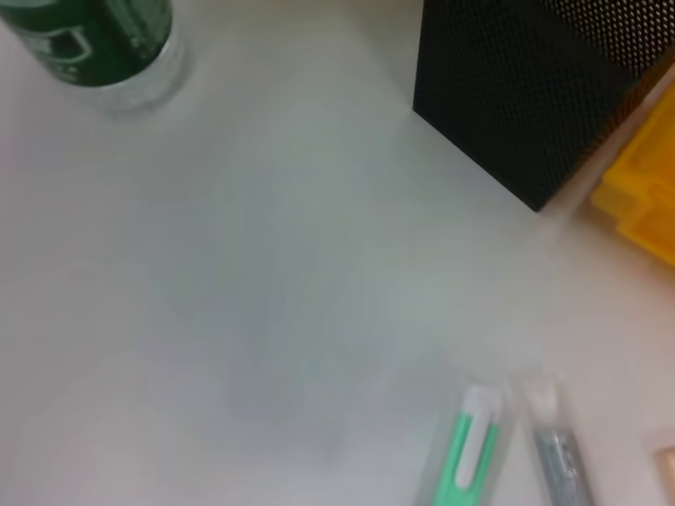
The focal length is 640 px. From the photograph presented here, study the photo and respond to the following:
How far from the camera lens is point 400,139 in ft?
0.914

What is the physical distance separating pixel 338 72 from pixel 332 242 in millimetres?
80

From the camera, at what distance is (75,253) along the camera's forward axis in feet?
0.894

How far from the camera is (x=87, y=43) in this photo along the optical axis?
0.235 m

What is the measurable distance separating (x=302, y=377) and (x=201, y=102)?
0.131m

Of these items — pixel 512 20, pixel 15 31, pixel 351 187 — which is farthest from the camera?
pixel 351 187

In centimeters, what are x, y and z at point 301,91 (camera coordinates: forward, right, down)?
(28.7, -1.9, -7.3)

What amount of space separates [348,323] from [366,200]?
53 mm

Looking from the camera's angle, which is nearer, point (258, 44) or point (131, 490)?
point (131, 490)

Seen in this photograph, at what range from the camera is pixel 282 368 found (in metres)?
0.256

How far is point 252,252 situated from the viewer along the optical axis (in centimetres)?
26.9

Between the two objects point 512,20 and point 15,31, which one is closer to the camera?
point 512,20

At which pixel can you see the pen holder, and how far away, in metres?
(527,94), 0.208 metres

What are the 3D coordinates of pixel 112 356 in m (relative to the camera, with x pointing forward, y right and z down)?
(0.260, -0.094, 0.041)

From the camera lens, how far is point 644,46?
0.174 meters

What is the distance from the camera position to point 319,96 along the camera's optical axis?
0.937ft

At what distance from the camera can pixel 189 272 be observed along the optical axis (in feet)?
0.879

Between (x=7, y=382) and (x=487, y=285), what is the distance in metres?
0.198

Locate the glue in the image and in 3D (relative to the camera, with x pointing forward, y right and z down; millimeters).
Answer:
(468, 442), at (244, 47, 71)
